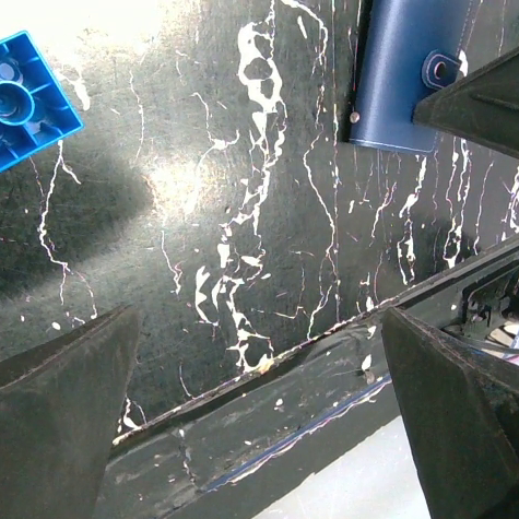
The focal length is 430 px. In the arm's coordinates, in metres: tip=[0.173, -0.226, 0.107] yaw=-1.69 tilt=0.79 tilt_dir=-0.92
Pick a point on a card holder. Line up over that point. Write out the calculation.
Card holder: pixel (415, 35)
Going straight down, the gripper lands at: (155, 249)
Error right in the image ≈ 0.162 m
Error up in the image ≈ 0.111 m
Image right, in the arm's axes = (cos(yaw), sin(yaw)) = (cos(-1.69), sin(-1.69)) = (-0.119, -0.993)
Image up, in the arm's axes = (-sin(yaw), cos(yaw)) = (0.993, -0.119)
Move = error right * image right + error up * image up = 0.162 * (-0.119, -0.993) + 0.111 * (0.993, -0.119) = (0.091, -0.174) m
New position = tip + move = (0.173, -0.226) + (0.091, -0.174) = (0.264, -0.400) m
Length of the move = sqrt(0.091^2 + (-0.174)^2) = 0.196 m
Lined up to begin with (within 0.02 m)? 0.196 >= 0.02, so no
